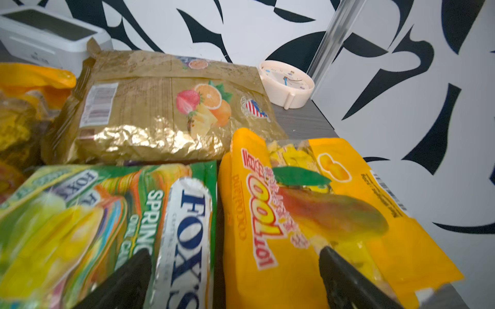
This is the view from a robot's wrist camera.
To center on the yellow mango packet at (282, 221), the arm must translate right.
